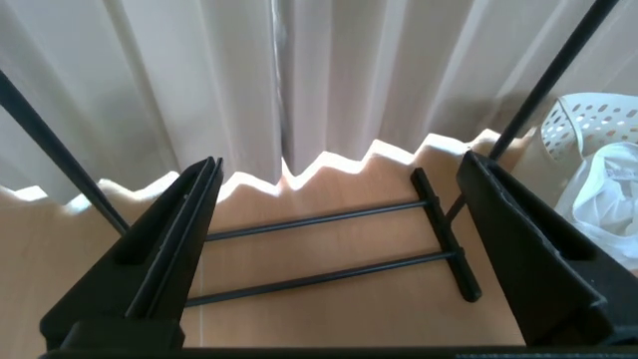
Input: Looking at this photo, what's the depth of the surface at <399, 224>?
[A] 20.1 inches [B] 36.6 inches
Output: B
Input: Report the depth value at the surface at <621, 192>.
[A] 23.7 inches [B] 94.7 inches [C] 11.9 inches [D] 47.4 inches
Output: A
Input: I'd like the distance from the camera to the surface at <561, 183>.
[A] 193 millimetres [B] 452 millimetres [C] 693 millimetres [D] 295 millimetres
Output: C
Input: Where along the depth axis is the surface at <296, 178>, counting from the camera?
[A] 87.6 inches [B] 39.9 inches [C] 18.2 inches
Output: B
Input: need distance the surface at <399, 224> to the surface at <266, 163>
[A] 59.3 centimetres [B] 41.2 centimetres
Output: B
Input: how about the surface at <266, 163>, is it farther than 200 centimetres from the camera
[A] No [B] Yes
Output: A
